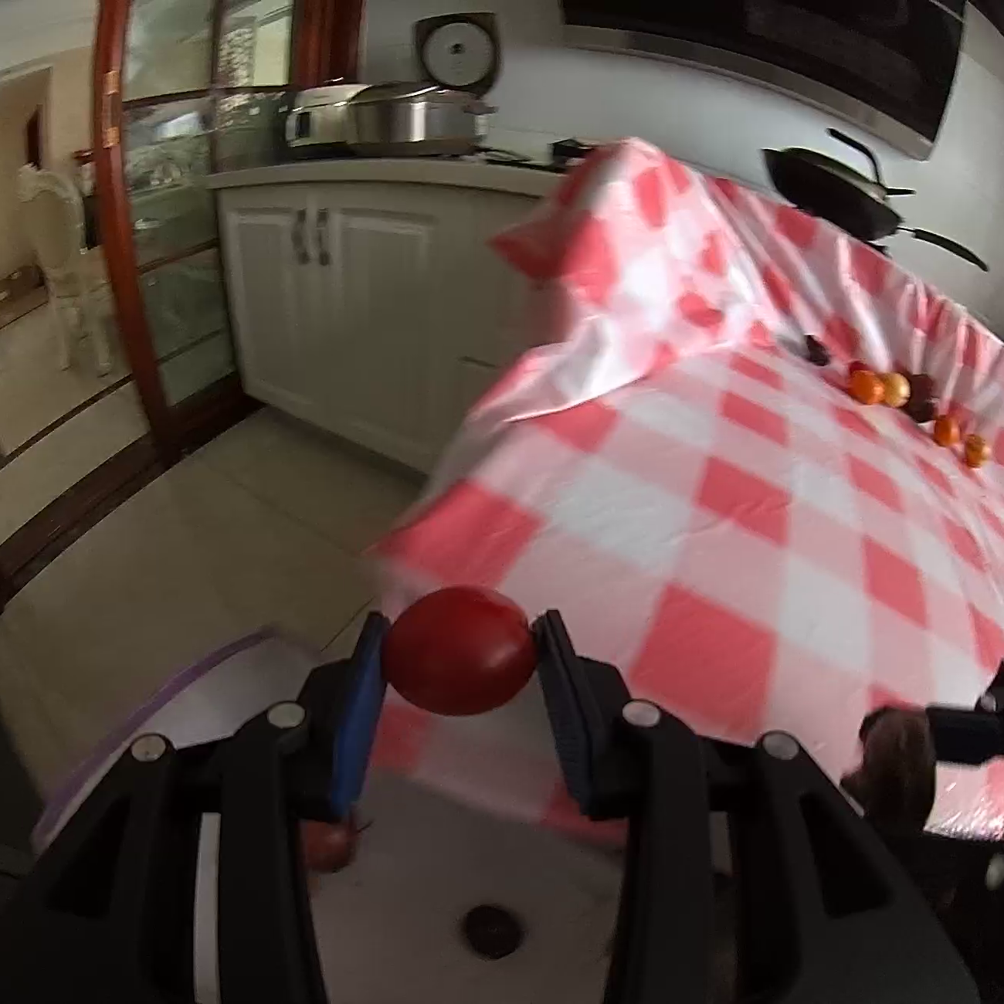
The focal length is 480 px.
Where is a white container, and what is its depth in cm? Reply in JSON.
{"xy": [390, 873], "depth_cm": 25.6}
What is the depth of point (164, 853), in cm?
4.6
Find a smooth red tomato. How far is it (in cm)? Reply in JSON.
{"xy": [459, 653], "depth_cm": 10.4}
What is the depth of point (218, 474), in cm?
125.2
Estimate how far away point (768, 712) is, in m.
0.138
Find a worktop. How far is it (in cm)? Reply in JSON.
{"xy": [737, 494], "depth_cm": 22.8}
